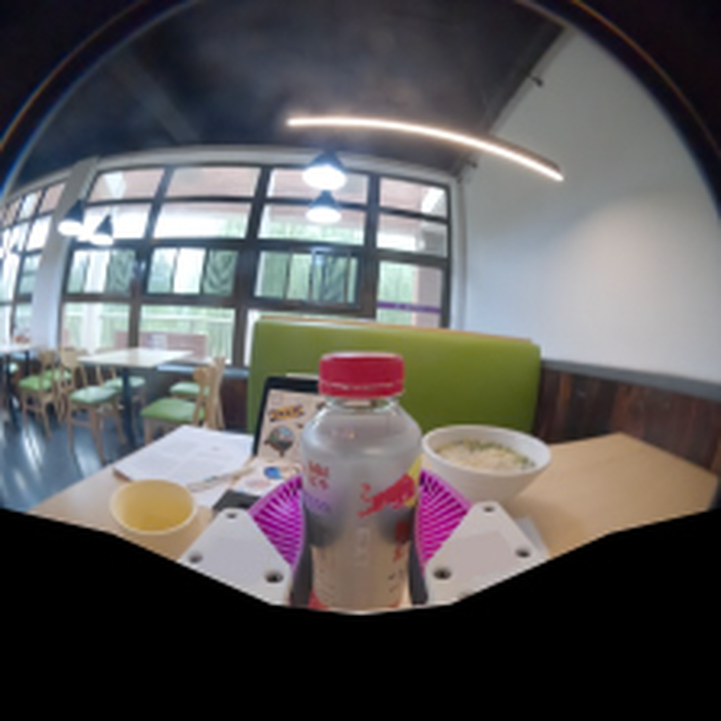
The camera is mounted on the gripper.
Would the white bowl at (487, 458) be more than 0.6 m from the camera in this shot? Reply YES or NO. NO
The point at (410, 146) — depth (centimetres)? 236 cm
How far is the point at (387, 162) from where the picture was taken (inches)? 98 in
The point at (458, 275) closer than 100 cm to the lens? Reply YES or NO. NO
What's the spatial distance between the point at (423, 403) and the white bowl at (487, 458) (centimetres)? 74 cm
